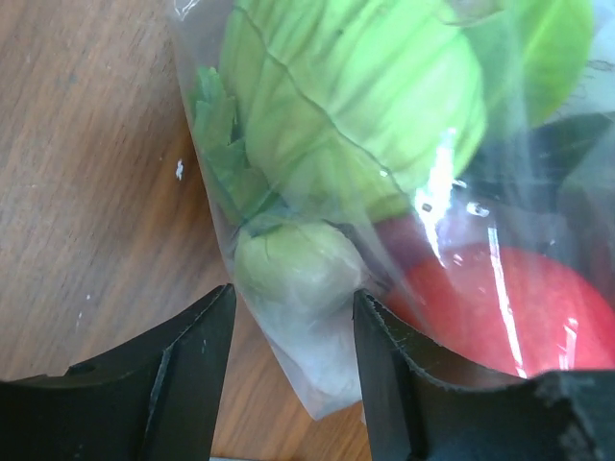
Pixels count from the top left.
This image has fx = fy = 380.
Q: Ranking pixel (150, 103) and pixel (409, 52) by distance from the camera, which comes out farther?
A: Pixel (150, 103) is the more distant one.
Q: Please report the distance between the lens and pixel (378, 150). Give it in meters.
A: Close to 0.121 meters.
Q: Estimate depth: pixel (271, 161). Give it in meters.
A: It's about 0.133 meters away.
